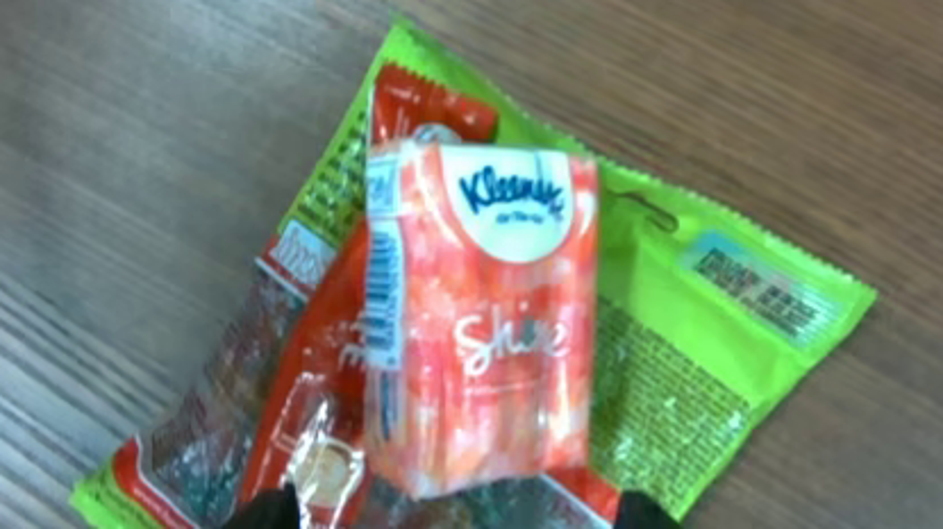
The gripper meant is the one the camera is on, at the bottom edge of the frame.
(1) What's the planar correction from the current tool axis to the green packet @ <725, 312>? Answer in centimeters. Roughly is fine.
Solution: Right: 7 centimetres; down: 2 centimetres
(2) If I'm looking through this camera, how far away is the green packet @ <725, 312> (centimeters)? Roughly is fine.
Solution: 19 centimetres
